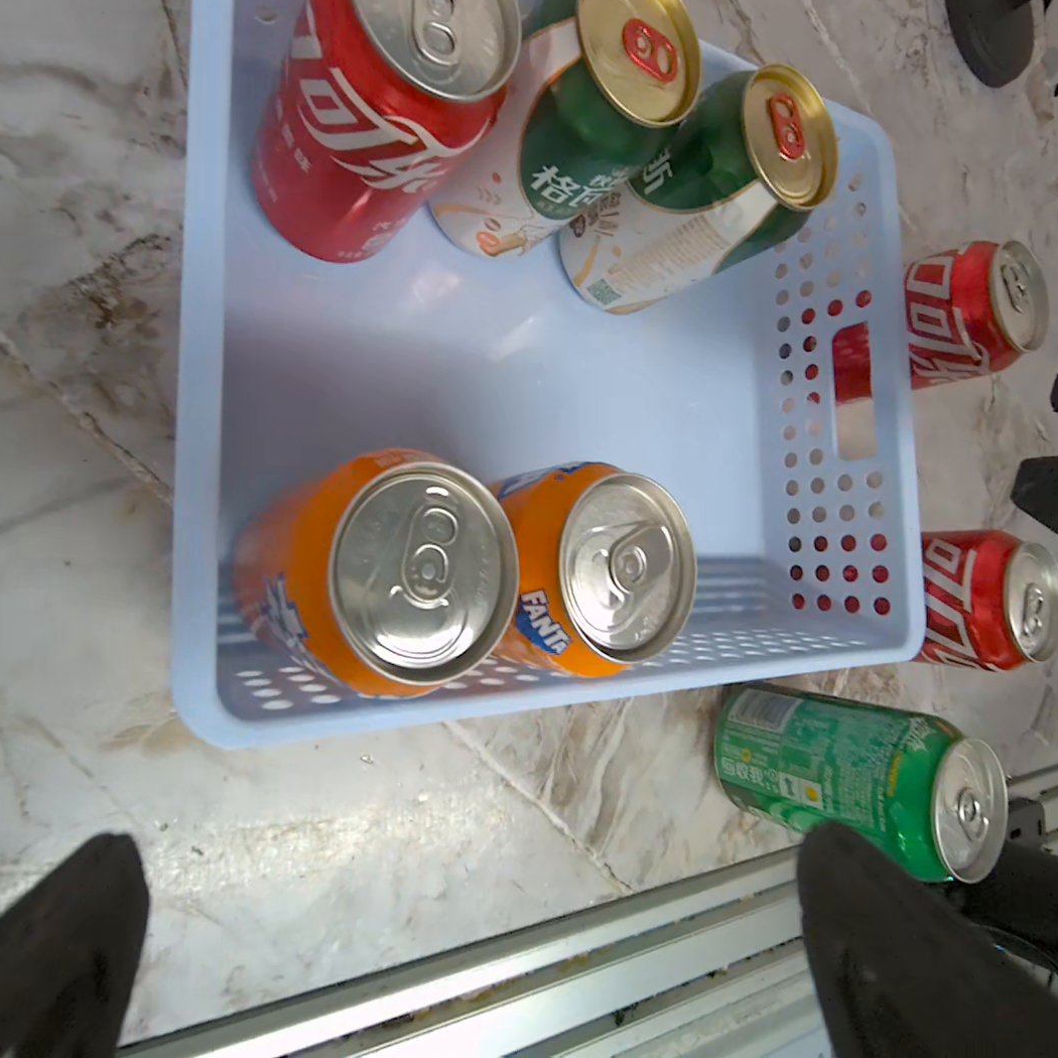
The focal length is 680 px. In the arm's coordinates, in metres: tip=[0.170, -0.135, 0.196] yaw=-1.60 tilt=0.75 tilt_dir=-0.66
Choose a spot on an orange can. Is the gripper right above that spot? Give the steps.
Orange can: at (376, 564)
Going straight down, the gripper lands at: (283, 717)
Gap right in the picture ≈ 0.014 m
Gap up in the picture ≈ 0.038 m
Picture right, in the arm's axes = (cos(yaw), sin(yaw)) = (cos(-1.60), sin(-1.60)) = (-0.029, -1.000)
Picture up, in the arm's axes = (-sin(yaw), cos(yaw)) = (1.000, -0.029)
Move = gap right * picture right + gap up * picture up = 0.014 * (-0.029, -1.000) + 0.038 * (1.000, -0.029) = (0.038, -0.015) m
Goal = tip + move = (0.170, -0.135) + (0.038, -0.015) = (0.208, -0.150) m
Length of the move = sqrt(0.038^2 + (-0.015)^2) = 0.041 m
Lined up (within 0.02 m)? 0.041 >= 0.02, so no
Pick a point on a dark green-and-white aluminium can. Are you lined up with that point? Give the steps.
Dark green-and-white aluminium can: at (880, 770)
Going straight down, the gripper lands at: (283, 717)
Gap right in the picture ≈ 0.249 m
Gap up in the picture ≈ -0.044 m
Picture right, in the arm's axes = (cos(yaw), sin(yaw)) = (cos(-1.60), sin(-1.60)) = (-0.029, -1.000)
Picture up, in the arm's axes = (-sin(yaw), cos(yaw)) = (1.000, -0.029)
Move = gap right * picture right + gap up * picture up = 0.249 * (-0.029, -1.000) + (-0.044) * (1.000, -0.029) = (-0.051, -0.248) m
Goal = tip + move = (0.170, -0.135) + (-0.051, -0.248) = (0.119, -0.383) m
Length of the move = sqrt((-0.051)^2 + (-0.248)^2) = 0.253 m
Lined up (within 0.02 m)? 0.253 >= 0.02, so no
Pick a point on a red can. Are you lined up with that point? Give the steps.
Red can: at (403, 52)
Going straight down, the gripper lands at: (283, 717)
Gap right in the picture ≈ 0.019 m
Gap up in the picture ≈ 0.167 m
Picture right, in the arm's axes = (cos(yaw), sin(yaw)) = (cos(-1.60), sin(-1.60)) = (-0.029, -1.000)
Picture up, in the arm's axes = (-sin(yaw), cos(yaw)) = (1.000, -0.029)
Move = gap right * picture right + gap up * picture up = 0.019 * (-0.029, -1.000) + 0.167 * (1.000, -0.029) = (0.166, -0.024) m
Goal = tip + move = (0.170, -0.135) + (0.166, -0.024) = (0.336, -0.159) m
Length of the move = sqrt(0.166^2 + (-0.024)^2) = 0.168 m
Lined up (within 0.02 m)? 0.168 >= 0.02, so no
